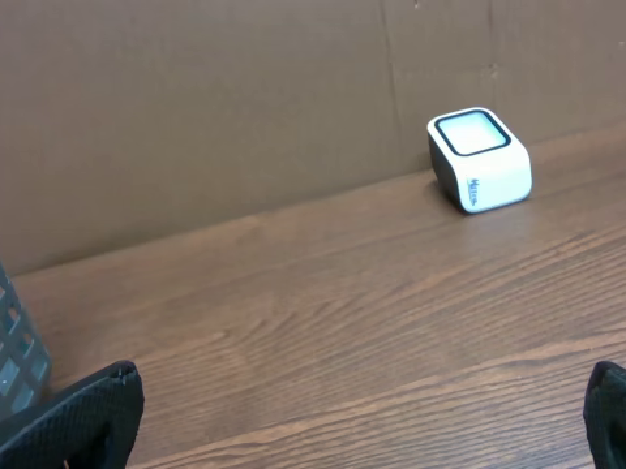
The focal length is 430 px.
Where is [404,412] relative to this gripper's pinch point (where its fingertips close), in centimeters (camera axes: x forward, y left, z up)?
(18.8, -5.4, -8.7)

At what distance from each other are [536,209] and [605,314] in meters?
0.182

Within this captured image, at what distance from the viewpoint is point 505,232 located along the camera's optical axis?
43.4cm

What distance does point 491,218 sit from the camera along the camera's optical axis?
0.467m

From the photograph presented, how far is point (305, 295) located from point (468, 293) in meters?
0.159

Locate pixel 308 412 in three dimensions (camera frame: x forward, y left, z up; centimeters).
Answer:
(30.5, 0.3, -12.8)

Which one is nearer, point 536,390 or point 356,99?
point 536,390

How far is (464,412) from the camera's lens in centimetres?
26.9

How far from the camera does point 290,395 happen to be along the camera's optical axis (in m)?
0.323

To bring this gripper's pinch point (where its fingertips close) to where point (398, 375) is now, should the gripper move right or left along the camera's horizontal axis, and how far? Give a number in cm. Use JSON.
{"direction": "right", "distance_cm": 5.5}

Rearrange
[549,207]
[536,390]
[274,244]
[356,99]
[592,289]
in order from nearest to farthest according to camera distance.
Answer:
[536,390]
[592,289]
[549,207]
[274,244]
[356,99]

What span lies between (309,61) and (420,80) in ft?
0.507

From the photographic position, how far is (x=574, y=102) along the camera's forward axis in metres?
0.598

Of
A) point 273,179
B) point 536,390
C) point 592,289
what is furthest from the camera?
point 273,179

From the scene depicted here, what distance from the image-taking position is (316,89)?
57.7 centimetres

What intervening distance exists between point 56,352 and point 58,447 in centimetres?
44.8

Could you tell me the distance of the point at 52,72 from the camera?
0.559 metres

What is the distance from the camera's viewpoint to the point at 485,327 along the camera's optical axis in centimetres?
32.7

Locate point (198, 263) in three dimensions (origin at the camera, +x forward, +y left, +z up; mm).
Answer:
(547, 141, -37)

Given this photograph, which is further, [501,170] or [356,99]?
[356,99]

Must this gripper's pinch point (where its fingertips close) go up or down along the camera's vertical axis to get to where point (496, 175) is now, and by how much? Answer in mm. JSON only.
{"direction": "up", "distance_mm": 102}

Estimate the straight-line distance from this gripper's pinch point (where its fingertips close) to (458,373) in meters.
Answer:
0.234

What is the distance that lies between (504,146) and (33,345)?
49.3cm

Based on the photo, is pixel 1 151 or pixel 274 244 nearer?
pixel 274 244

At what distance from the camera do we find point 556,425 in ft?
0.796

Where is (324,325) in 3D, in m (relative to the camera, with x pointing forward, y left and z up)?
(0.383, -0.011, -0.082)

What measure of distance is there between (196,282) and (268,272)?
8.9cm
